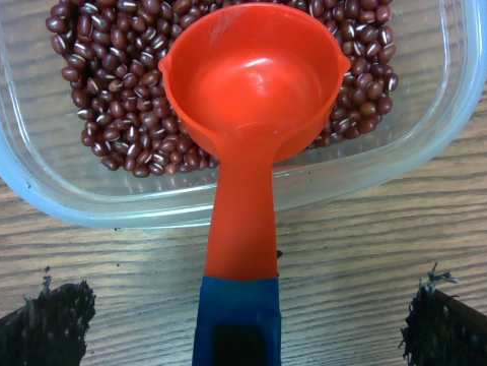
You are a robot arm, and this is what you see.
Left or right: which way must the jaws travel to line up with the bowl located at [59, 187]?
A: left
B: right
A

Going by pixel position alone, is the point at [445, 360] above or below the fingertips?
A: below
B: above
A

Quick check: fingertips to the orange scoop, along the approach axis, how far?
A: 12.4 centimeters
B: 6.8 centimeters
B

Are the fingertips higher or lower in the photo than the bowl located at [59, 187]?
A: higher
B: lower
B

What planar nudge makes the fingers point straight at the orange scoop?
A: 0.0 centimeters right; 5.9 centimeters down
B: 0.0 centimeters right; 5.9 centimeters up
B

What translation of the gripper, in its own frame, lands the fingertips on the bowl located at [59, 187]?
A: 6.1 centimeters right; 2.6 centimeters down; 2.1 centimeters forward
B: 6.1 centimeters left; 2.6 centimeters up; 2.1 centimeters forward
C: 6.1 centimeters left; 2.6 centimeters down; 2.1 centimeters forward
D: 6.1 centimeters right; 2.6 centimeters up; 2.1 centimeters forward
B

